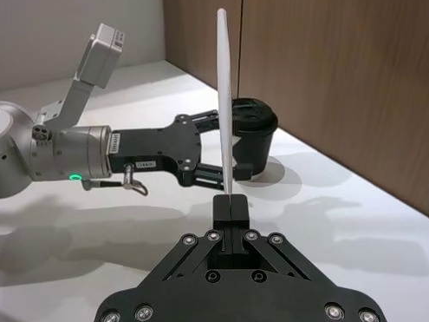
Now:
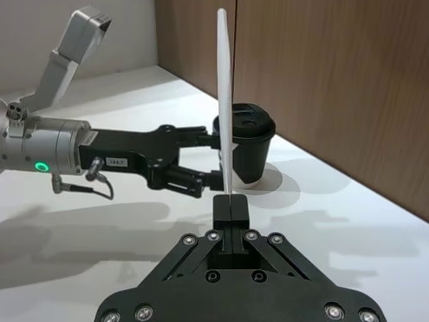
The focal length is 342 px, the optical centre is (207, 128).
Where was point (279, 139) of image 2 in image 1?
[282, 133]
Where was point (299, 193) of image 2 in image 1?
[300, 185]
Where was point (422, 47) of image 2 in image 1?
[422, 43]
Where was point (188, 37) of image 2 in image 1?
[195, 32]
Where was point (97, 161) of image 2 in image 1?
moved
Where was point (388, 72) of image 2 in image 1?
[389, 68]
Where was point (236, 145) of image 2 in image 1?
[239, 138]
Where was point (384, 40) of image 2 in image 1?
[385, 36]
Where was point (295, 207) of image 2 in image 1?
[296, 199]
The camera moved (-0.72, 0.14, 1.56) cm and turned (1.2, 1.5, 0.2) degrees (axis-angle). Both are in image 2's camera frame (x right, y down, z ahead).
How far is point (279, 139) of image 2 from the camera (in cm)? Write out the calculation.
Match in image 1: (282, 133)
Lens distortion: small
Corrected for the turn = (282, 133) rotated by (-1.2, -1.5, -0.2) degrees = (273, 140)
Shift in x = 273 − 279 = -6 px, too small to triangulate
Depth ≈ 63.6 cm
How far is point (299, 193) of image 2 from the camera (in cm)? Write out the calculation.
Match in image 1: (300, 185)
Lens distortion: small
Corrected for the turn = (300, 185) rotated by (-1.2, -1.5, -0.2) degrees = (291, 192)
Shift in x = 291 − 299 = -8 px, too small to triangulate
Depth ≈ 49.9 cm
